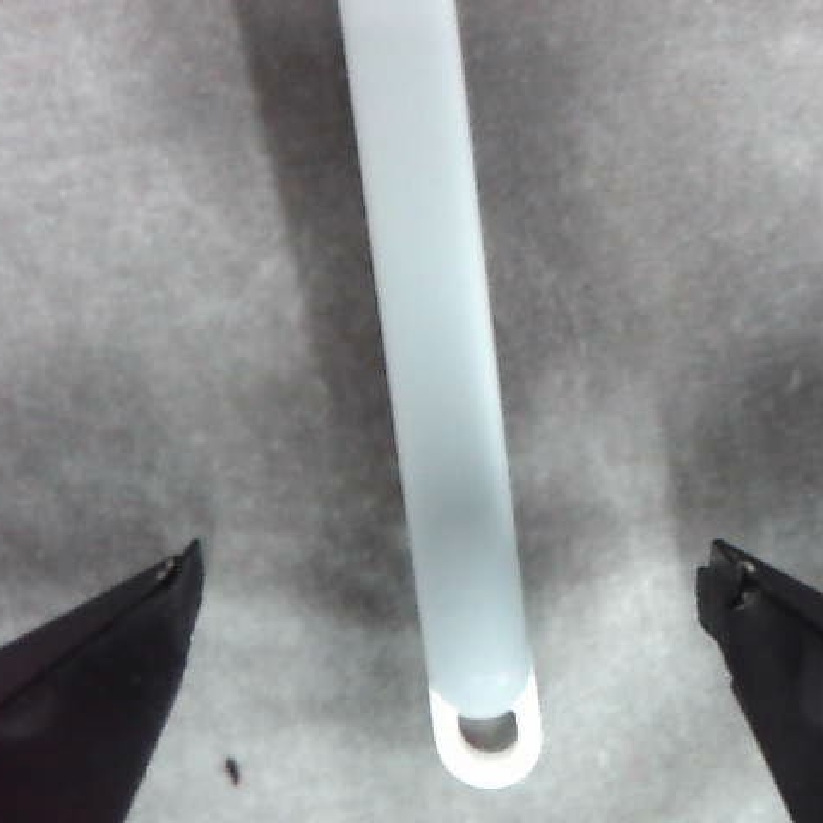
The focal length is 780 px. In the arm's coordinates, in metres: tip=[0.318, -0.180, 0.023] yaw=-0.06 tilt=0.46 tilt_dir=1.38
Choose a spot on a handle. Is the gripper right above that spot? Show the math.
Handle: at (434, 343)
Spot straight below the gripper: (454, 570)
Error right in the image ≈ -0.004 m
Error up in the image ≈ 0.037 m
Image right, in the arm's axes = (cos(yaw), sin(yaw)) = (cos(-0.06), sin(-0.06)) = (0.998, -0.060)
Image up, in the arm's axes = (-sin(yaw), cos(yaw)) = (0.060, 0.998)
Move = error right × image right + error up × image up = -0.004 × (0.998, -0.060) + 0.037 × (0.060, 0.998) = (-0.002, 0.037) m
Target = tip + move = (0.318, -0.180) + (-0.002, 0.037) = (0.316, -0.143) m
Distance to move = √((-0.002)² + 0.037²) = 0.037 m
Lined up (within 0.02 m)? 0.037 ≥ 0.02, so no
